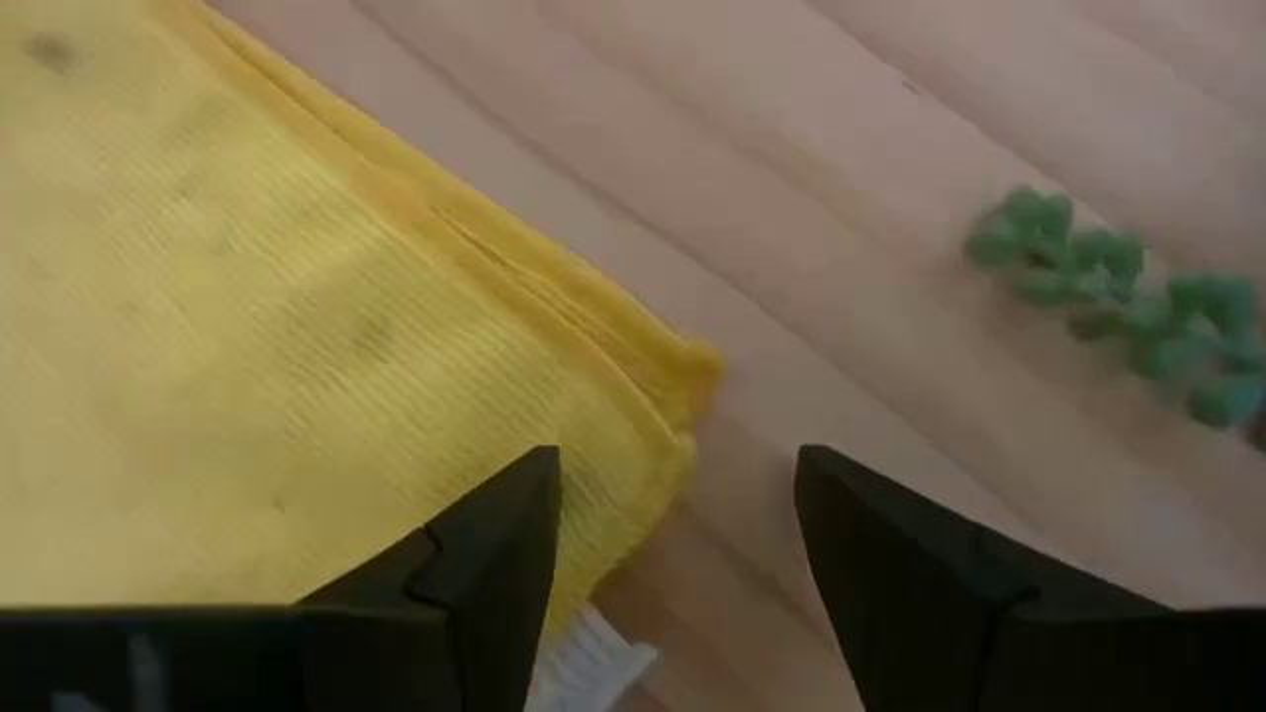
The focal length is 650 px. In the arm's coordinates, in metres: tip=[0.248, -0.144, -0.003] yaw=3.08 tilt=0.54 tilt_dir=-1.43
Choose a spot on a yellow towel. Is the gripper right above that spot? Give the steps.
Yellow towel: pixel (301, 337)
Going straight down, the gripper lands at: (693, 468)
Gap right in the picture ≈ -0.075 m
Gap up in the picture ≈ 0.024 m
Picture right, in the arm's axes = (cos(yaw), sin(yaw)) = (cos(3.08), sin(3.08)) = (-0.998, 0.062)
Picture up, in the arm's axes = (-sin(yaw), cos(yaw)) = (-0.062, -0.998)
Move = gap right · picture right + gap up · picture up = -0.075 · (-0.998, 0.062) + 0.024 · (-0.062, -0.998) = (0.073, -0.029) m
Goal = tip + move = (0.248, -0.144) + (0.073, -0.029) = (0.321, -0.173) m
Distance to move = √(0.073² + (-0.029)²) = 0.079 m
Lined up (within 0.02 m)? 0.079 ≥ 0.02, so no
